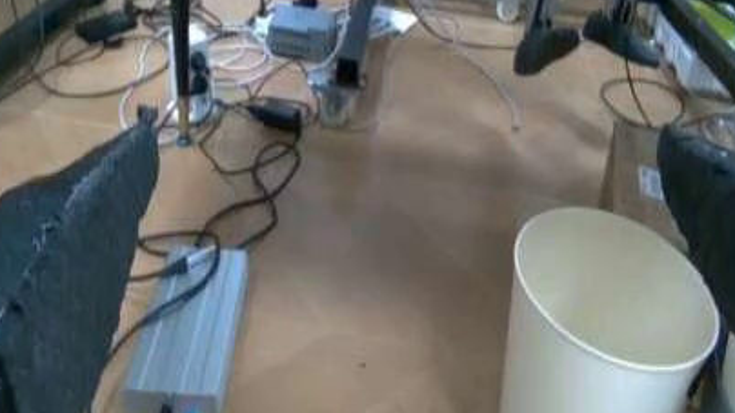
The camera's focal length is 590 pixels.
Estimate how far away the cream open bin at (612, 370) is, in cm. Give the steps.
True size: about 20.5 cm
Opposite edges: (504, 360), (696, 378)
Size in pixels = sqrt((696 - 504)^2 + (378 - 360)^2) = 193 px
Depth = focal length * true size / size in pixels = 590 * 20.5 / 193 = 62.7 cm
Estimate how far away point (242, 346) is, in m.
0.939
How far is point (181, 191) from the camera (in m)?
1.226
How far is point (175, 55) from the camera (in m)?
1.258
